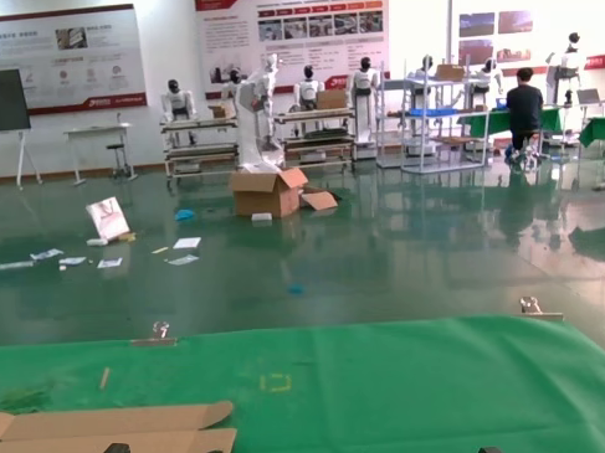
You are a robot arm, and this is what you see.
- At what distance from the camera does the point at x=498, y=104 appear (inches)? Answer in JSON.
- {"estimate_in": 257.3}
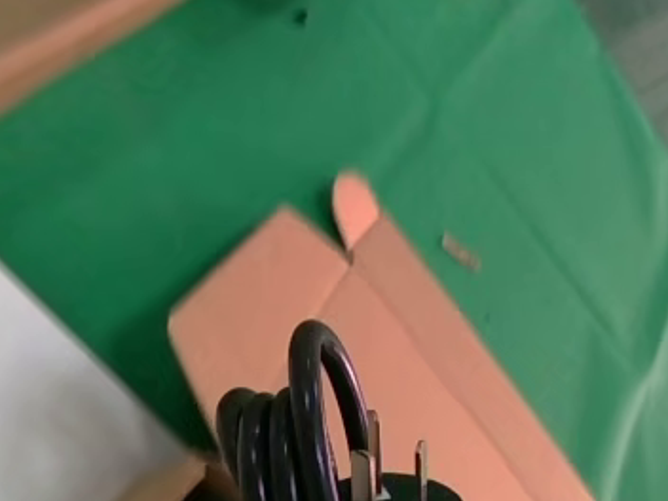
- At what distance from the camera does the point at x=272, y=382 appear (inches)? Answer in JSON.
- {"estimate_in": 11.6}
